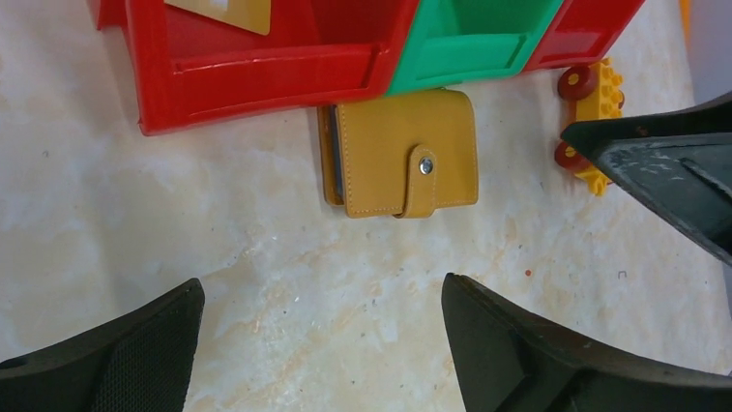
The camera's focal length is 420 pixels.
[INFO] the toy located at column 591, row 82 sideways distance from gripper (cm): right: 21.6
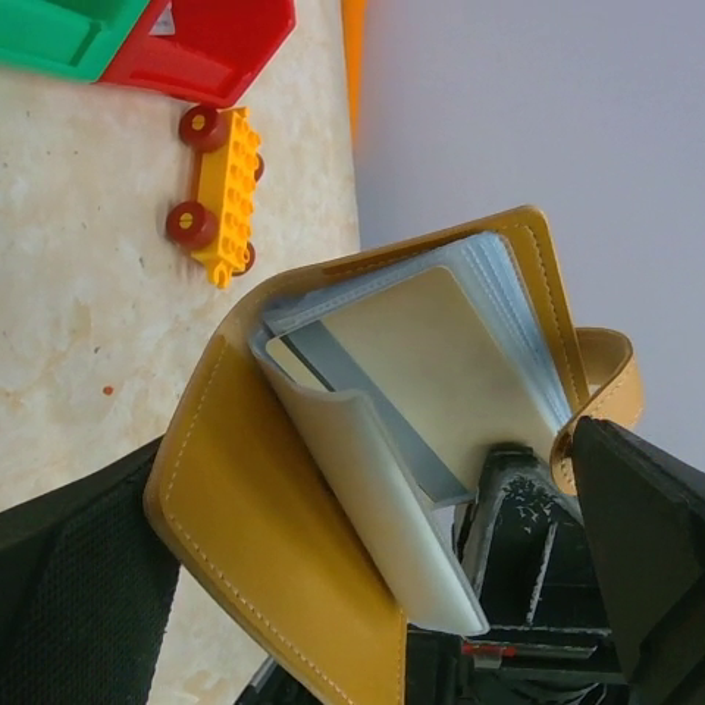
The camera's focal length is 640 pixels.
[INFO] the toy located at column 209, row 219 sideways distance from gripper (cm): left: 10.9
